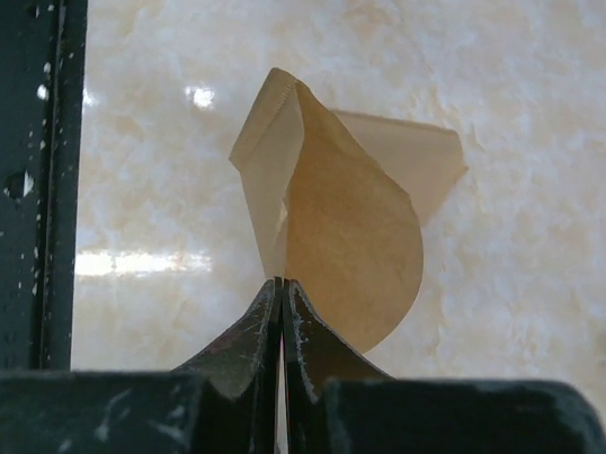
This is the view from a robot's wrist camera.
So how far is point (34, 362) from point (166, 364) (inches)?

Roughly 3.1 in in a straight line.

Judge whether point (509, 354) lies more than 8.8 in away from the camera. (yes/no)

Yes

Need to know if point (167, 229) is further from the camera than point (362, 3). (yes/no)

No

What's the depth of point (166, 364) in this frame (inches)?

It's roughly 11.1 in from the lens.

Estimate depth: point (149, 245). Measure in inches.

Point (149, 245) sits about 11.5 in away.

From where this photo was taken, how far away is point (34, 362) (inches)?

I'd estimate 10.3 in.

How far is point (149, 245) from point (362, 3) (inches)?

Roughly 10.2 in.

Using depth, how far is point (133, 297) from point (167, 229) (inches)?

Somewhere around 2.0 in.

